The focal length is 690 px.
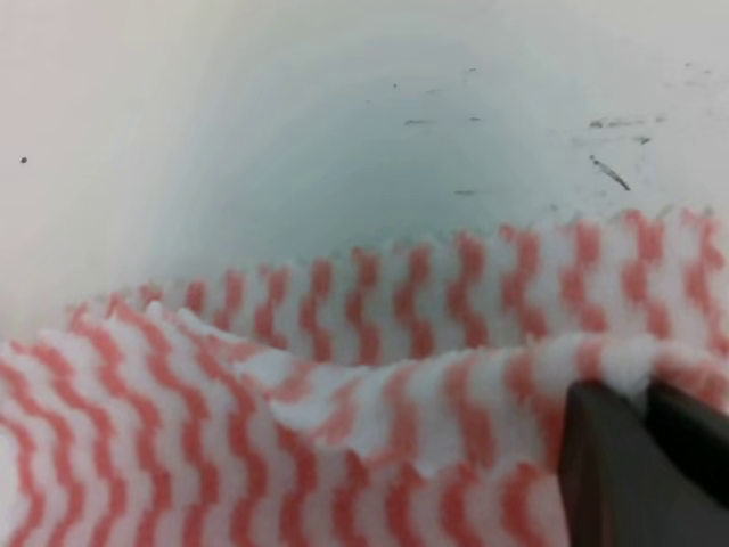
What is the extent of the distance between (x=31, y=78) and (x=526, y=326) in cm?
20.7

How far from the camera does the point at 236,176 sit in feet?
0.723

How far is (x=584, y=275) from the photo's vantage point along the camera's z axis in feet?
0.577

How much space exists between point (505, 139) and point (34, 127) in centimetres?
17.0

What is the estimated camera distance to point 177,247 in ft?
0.719

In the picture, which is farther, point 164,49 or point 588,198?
point 164,49

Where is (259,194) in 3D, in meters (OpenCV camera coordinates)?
(-0.029, -0.031, 0.216)

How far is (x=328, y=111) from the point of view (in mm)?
217

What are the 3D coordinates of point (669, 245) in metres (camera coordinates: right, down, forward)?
(0.078, -0.012, 0.172)

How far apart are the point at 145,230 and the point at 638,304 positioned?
0.489 feet

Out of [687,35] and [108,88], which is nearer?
[687,35]

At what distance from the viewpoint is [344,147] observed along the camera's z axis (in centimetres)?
21.1

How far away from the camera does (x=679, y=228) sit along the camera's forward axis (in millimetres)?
172

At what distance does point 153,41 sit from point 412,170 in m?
0.114

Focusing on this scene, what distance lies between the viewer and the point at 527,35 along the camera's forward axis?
202 mm

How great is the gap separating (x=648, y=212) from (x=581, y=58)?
50 millimetres

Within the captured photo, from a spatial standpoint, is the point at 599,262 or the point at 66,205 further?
the point at 66,205

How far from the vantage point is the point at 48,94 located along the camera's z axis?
0.258 m

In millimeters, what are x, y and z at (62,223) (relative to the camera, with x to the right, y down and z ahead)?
(-98, -24, 237)

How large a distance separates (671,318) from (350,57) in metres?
0.123

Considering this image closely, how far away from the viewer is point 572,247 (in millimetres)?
179
